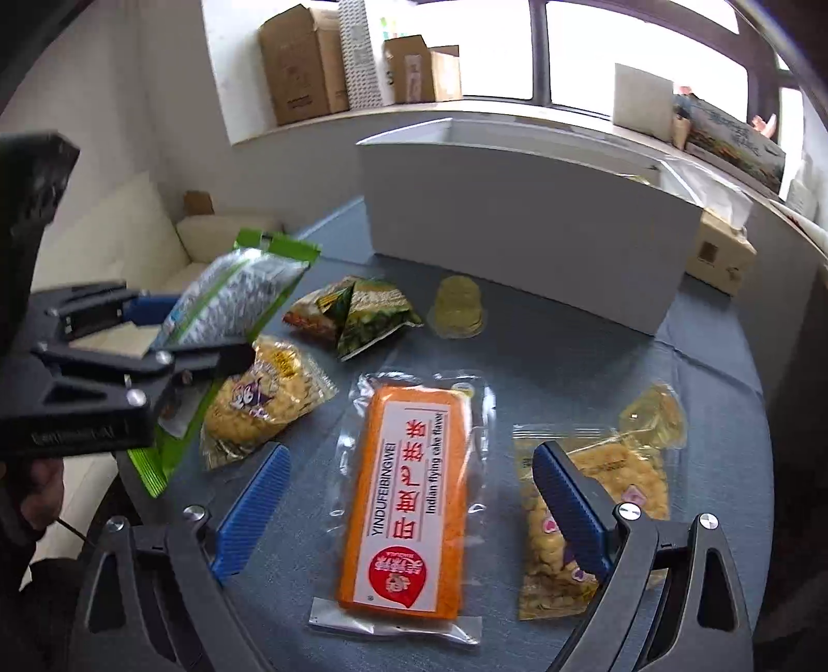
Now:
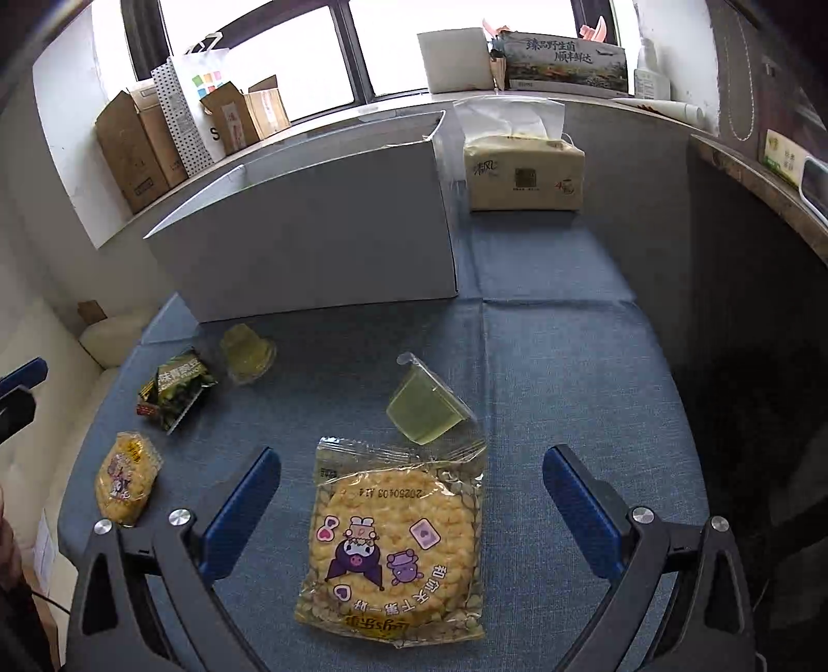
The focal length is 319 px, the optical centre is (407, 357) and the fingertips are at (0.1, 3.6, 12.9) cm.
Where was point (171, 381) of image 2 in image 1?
[368, 304]
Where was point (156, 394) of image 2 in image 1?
[344, 311]
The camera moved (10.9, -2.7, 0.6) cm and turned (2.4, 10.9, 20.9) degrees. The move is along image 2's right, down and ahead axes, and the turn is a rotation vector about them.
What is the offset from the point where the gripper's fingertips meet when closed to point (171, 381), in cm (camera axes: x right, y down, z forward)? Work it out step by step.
Match in image 1: (368, 304)
Lens distortion: too large to triangulate
Depth ~ 20.0 cm
Right of the camera ~ -18.6 cm
Down from the camera ~ 1.8 cm
Offset = (right, down, depth) - fingertips = (-18.6, 1.8, 20.0) - (0.1, 3.6, 12.9) = (-18.7, -1.8, 7.1) cm
Between the fingers? no
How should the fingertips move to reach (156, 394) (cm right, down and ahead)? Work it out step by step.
Match in image 1: (344, 311)
Lens distortion: too large to triangulate
Depth ~ 19.5 cm
Right of the camera ~ -20.1 cm
Down from the camera ~ 2.9 cm
Offset = (right, down, depth) - fingertips = (-20.1, 2.9, 19.5) - (0.1, 3.6, 12.9) = (-20.2, -0.7, 6.6) cm
Between the fingers? no
